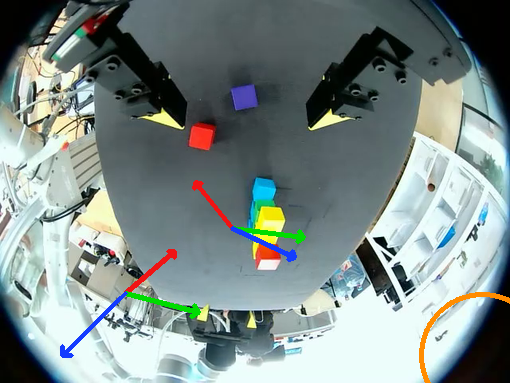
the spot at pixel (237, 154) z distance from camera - 26.3 centimetres
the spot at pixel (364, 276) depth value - 143.5 centimetres
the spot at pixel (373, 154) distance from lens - 26.5 centimetres
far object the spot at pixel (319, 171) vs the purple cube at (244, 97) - The spot at pixel (319, 171)
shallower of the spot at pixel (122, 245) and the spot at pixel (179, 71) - The spot at pixel (179, 71)
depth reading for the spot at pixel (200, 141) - 21.8 centimetres
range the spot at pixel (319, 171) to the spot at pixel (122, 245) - 202.2 centimetres
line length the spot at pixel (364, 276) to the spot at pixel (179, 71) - 229.6 centimetres
